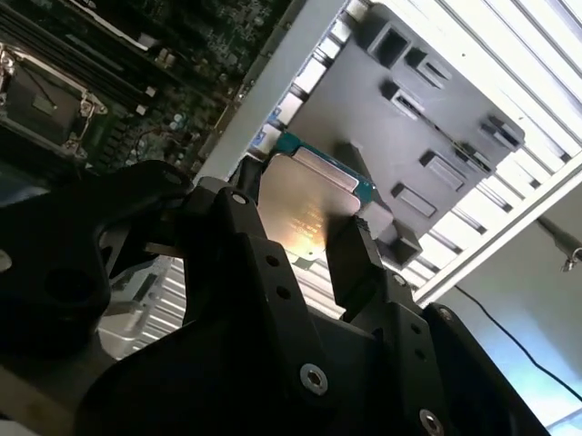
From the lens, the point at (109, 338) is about 298 millimeters away.
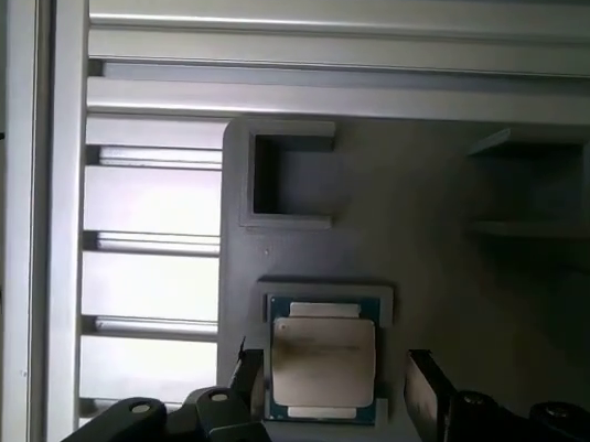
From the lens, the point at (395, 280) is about 191 millimeters away.
